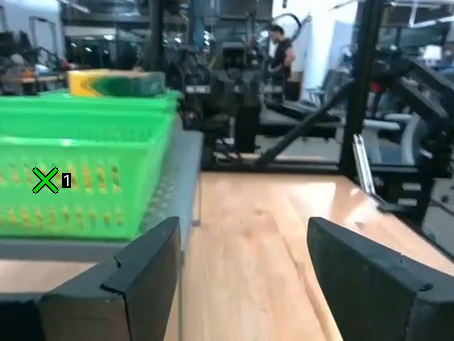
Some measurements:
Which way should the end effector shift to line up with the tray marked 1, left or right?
Left

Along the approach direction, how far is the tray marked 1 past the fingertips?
About 44 mm

